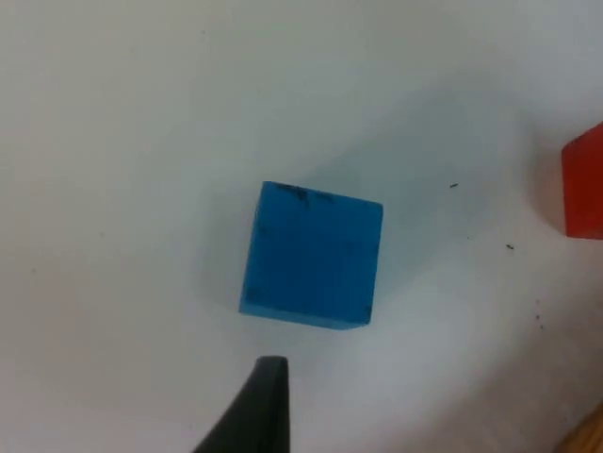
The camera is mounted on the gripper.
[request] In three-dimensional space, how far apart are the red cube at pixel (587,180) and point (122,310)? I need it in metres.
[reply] 0.218 metres
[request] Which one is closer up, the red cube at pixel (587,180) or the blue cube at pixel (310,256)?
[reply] the blue cube
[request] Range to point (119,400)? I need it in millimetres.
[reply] 242 millimetres
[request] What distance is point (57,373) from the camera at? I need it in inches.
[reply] 9.5 inches
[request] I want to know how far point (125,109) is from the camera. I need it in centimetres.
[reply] 27.1 centimetres
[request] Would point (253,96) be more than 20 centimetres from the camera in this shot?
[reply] yes
